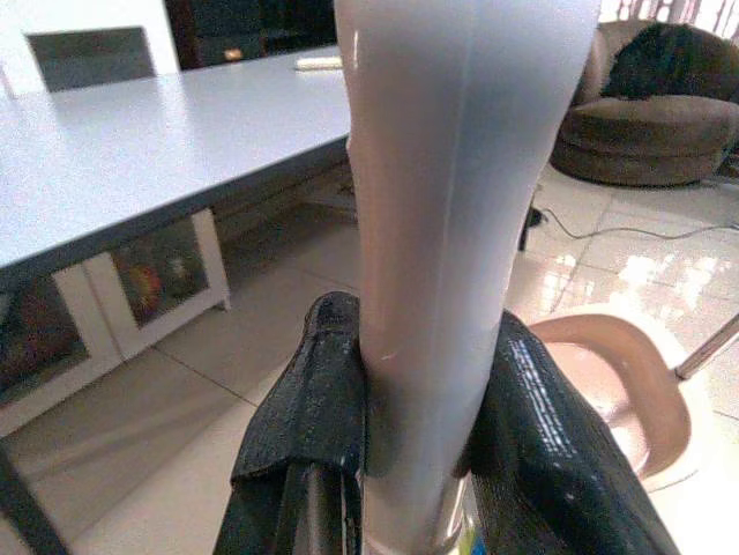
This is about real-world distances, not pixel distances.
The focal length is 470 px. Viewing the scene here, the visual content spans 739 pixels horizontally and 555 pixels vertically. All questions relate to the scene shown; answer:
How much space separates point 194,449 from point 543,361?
998mm

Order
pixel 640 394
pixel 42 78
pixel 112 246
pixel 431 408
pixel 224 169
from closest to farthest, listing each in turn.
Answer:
pixel 431 408 → pixel 112 246 → pixel 224 169 → pixel 640 394 → pixel 42 78

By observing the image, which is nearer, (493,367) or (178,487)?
(493,367)

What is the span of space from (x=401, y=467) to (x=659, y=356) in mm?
597

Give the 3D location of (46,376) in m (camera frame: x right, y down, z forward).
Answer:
(-0.669, 0.199, 0.969)

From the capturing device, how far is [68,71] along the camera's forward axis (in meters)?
0.890

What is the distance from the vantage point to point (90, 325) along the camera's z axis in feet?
3.304

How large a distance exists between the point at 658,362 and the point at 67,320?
3.452ft

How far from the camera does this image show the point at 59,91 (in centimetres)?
85.7

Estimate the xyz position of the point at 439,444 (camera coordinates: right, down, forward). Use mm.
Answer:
(10, 25, 72)

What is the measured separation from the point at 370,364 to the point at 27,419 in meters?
1.166

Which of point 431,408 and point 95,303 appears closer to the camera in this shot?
point 431,408

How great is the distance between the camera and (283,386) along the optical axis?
7.6cm

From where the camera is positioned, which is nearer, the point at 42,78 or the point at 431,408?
the point at 431,408

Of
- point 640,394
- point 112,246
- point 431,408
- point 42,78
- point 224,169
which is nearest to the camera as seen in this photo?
point 431,408

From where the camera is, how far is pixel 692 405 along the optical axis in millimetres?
519

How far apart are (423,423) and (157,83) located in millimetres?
1010

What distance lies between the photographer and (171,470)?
89.8 cm

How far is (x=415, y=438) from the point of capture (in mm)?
70

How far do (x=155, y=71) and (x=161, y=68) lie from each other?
0.016m

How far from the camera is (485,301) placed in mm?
63

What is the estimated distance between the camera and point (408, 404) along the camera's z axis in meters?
0.067

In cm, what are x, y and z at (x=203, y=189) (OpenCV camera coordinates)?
(-14.3, -7.7, 40.1)
